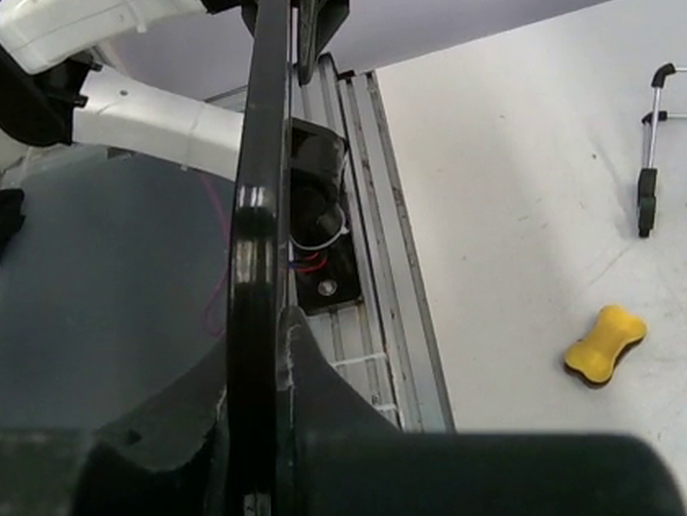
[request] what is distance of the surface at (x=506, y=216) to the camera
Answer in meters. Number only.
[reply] 0.687
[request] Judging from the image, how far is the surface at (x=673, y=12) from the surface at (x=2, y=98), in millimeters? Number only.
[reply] 766
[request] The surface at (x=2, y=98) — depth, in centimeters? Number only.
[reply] 52.7
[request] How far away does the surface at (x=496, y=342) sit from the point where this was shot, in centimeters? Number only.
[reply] 60.8
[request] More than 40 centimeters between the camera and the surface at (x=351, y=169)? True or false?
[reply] true
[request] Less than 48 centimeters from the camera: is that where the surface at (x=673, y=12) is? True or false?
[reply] false
